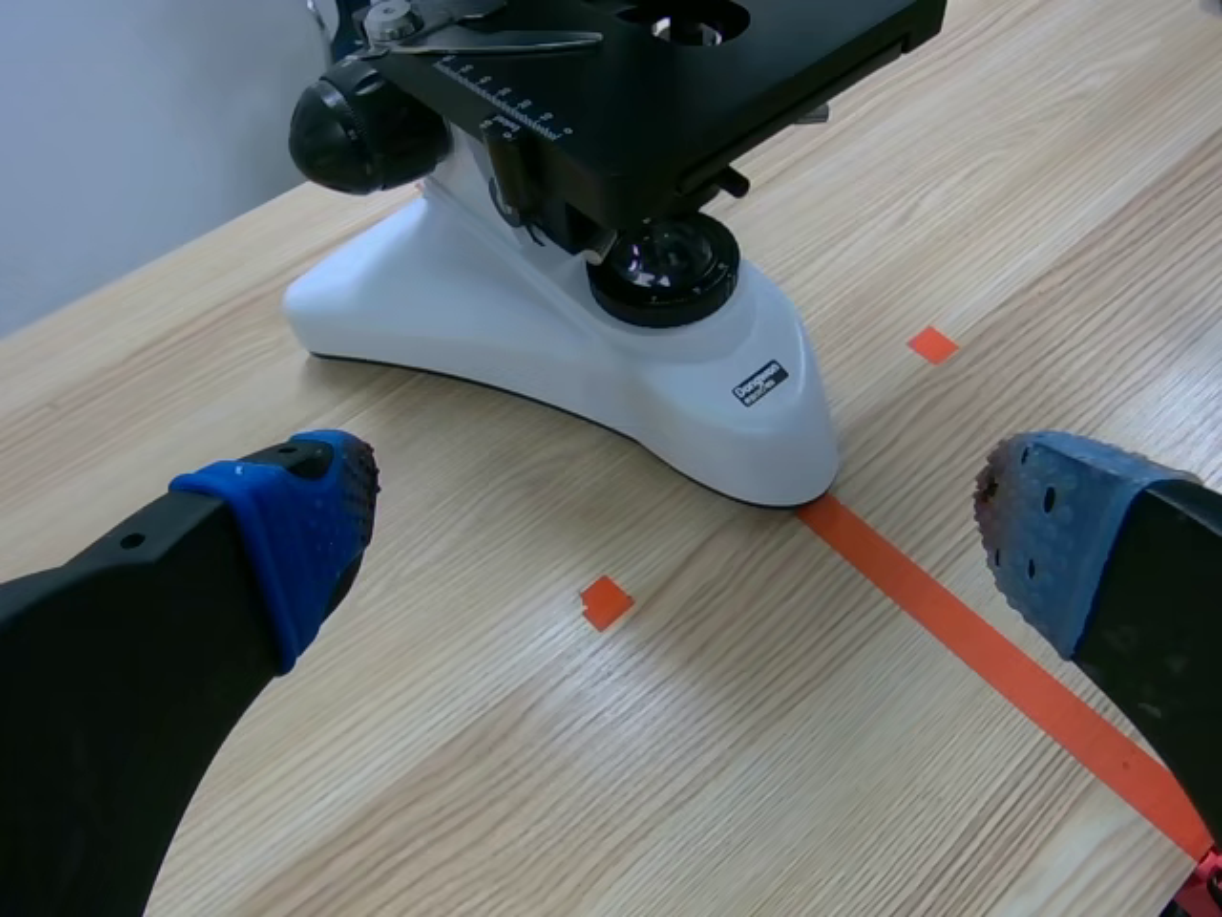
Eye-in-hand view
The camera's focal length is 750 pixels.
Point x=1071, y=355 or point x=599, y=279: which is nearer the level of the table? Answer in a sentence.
Point x=1071, y=355 is lower.
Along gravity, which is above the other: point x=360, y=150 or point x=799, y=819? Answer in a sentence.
Point x=360, y=150 is higher.
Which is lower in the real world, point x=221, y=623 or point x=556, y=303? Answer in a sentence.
Point x=556, y=303 is lower.
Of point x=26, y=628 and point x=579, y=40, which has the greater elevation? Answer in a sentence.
Point x=26, y=628 is higher.
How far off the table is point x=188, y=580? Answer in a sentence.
Its height is 231 mm.
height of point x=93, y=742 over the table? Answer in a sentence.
It's 233 mm up.
